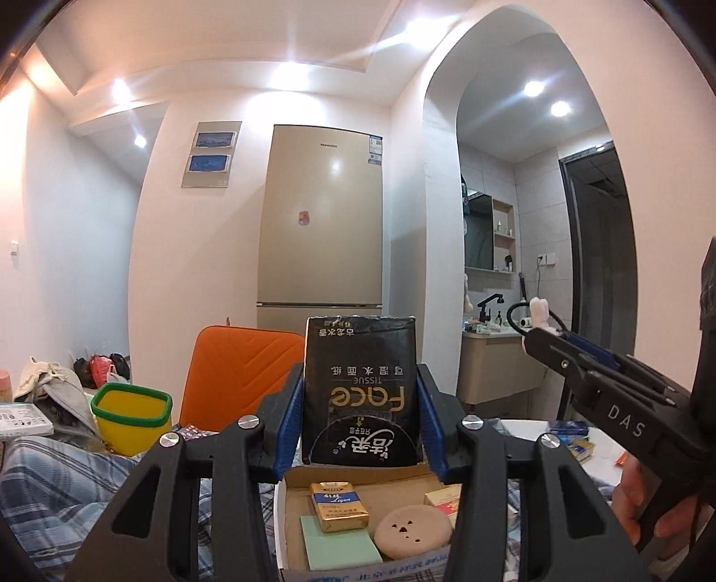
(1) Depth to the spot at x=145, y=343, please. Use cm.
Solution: Roughly 130.7cm from the viewpoint.
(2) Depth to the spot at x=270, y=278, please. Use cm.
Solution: Roughly 104.3cm from the viewpoint.
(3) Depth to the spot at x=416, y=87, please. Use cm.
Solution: Roughly 131.7cm from the viewpoint.
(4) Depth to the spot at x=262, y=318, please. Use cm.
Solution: Roughly 103.5cm from the viewpoint.
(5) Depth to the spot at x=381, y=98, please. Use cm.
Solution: Roughly 162.9cm from the viewpoint.
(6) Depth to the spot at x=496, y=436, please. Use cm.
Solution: Roughly 6.5cm from the viewpoint.
